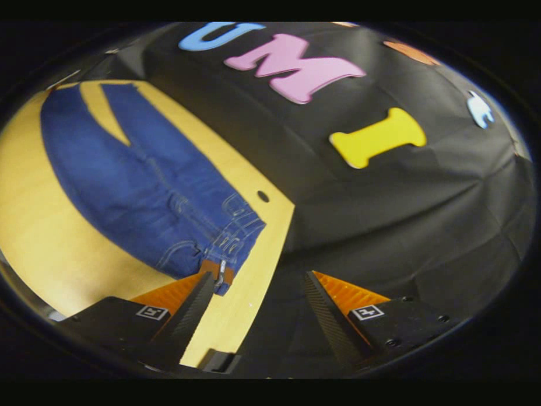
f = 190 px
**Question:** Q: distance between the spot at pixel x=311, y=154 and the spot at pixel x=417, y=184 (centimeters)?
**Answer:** 38.5 cm

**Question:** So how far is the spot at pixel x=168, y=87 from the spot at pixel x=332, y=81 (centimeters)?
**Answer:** 58.9 cm

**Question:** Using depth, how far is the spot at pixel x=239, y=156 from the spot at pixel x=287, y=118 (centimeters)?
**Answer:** 23.5 cm

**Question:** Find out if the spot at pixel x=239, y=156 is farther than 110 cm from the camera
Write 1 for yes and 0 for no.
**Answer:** 0

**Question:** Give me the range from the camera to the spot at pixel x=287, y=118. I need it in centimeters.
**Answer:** 51.5 cm

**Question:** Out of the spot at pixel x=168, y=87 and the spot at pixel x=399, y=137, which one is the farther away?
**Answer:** The spot at pixel x=168, y=87

